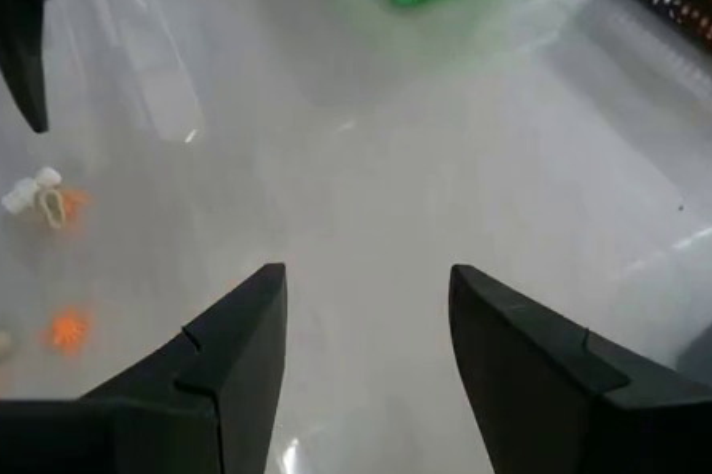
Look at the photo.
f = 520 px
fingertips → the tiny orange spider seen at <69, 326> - 9.1 inches
